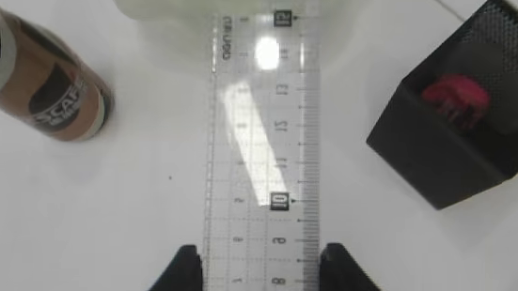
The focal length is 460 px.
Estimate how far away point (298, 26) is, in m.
0.126
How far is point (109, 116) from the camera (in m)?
0.362
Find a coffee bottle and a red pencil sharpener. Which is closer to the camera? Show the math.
Coffee bottle: at (40, 84), depth ≈ 28.0 cm
Red pencil sharpener: at (453, 101), depth ≈ 31.3 cm
Compare the depths: 28.0 < 31.3
Closer: coffee bottle
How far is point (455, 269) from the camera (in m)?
0.319
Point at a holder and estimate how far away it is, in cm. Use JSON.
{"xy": [431, 164], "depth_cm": 27.8}
